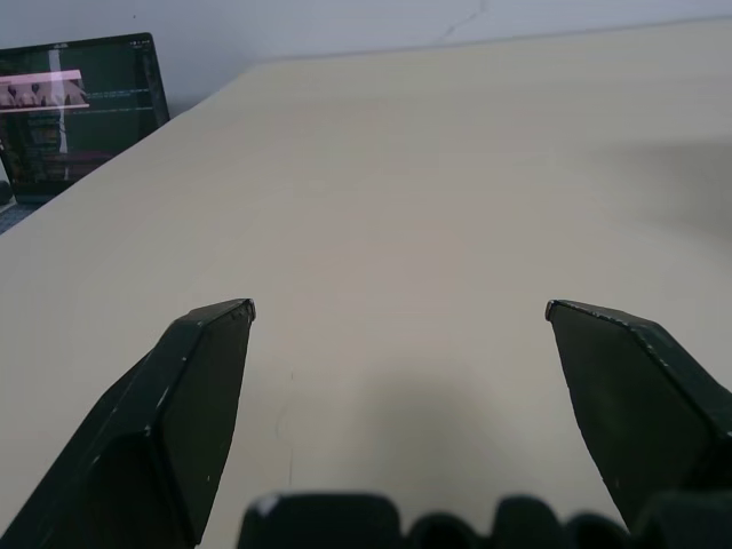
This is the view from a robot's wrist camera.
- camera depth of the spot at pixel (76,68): 0.709 m
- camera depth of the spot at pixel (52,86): 0.727 m
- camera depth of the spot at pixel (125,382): 0.064 m
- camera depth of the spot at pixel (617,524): 0.061 m
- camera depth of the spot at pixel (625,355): 0.075 m
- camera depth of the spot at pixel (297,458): 0.137 m
